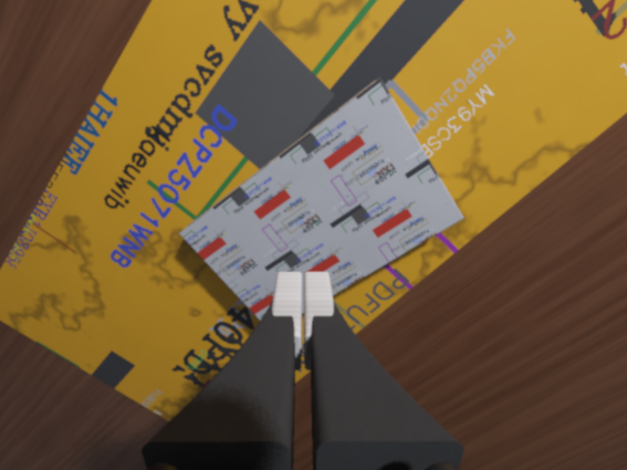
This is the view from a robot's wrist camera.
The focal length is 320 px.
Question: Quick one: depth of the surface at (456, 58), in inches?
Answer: about 7.0 in

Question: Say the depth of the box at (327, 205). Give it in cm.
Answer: about 18.5 cm

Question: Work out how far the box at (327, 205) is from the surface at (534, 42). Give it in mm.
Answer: about 140 mm

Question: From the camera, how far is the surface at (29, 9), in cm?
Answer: about 17.3 cm

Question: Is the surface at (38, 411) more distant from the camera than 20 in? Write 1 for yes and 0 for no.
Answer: 0

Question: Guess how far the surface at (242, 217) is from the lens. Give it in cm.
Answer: about 18.9 cm

